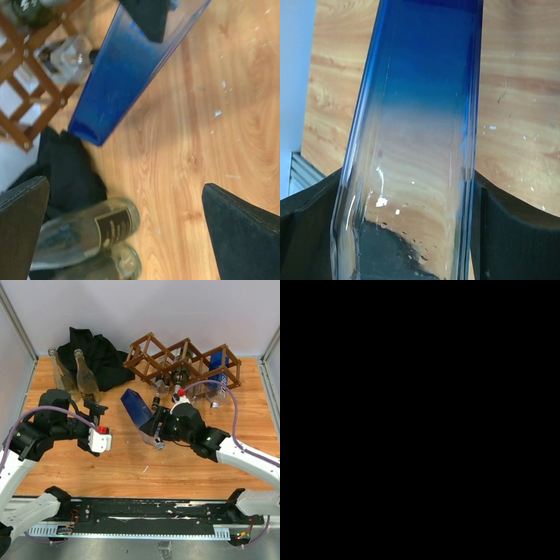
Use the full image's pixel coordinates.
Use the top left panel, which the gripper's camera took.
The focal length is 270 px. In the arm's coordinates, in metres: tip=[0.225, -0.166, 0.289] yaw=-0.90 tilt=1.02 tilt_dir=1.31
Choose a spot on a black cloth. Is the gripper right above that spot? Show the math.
Black cloth: pixel (65, 168)
Spot straight below the gripper: (274, 150)
Gap right in the picture ≈ -0.354 m
Gap up in the picture ≈ -0.066 m
Picture right, in the arm's axes = (cos(yaw), sin(yaw)) = (cos(-0.90), sin(-0.90)) = (0.622, -0.783)
Picture up, in the arm's axes = (-sin(yaw), cos(yaw)) = (0.783, 0.622)
Move = gap right × picture right + gap up × picture up = -0.354 × (0.622, -0.783) + (-0.066) × (0.783, 0.622) = (-0.272, 0.236) m
New position = tip + move = (0.225, -0.166) + (-0.272, 0.236) = (-0.047, 0.070) m
Length of the move = √((-0.272)² + 0.236²) = 0.360 m
Lined up (within 0.02 m)? 0.360 ≥ 0.02, so no
